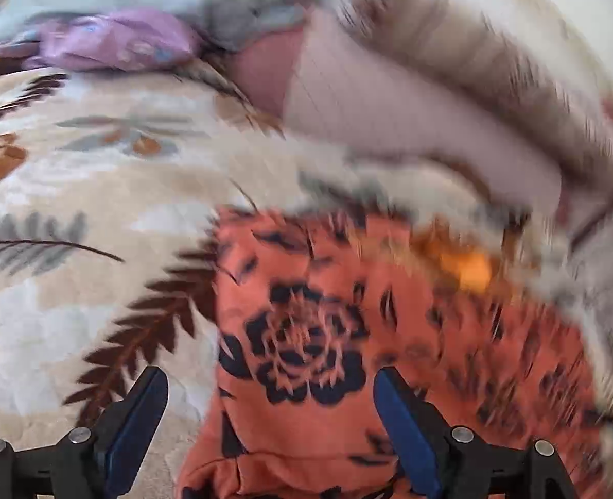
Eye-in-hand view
Need depth of the spot at (220, 35) from the camera. -> Looking through the camera, the spot at (220, 35) is about 41.4 centimetres away.
How far is the spot at (294, 30) beyond the spot at (244, 339) as seen from the camera? -> Seen from the camera, the spot at (294, 30) lies further off than the spot at (244, 339) by about 27.1 centimetres.
From the camera's viewpoint, is the spot at (135, 26) closer in than the spot at (346, 277)? Reply YES or NO. -> NO
How far from the camera would you say the spot at (221, 92) is? -> The spot at (221, 92) has a depth from the camera of 44.9 centimetres.
Judge whether the spot at (426, 430) lies more than 10 centimetres away from the camera. Reply YES or NO. -> NO
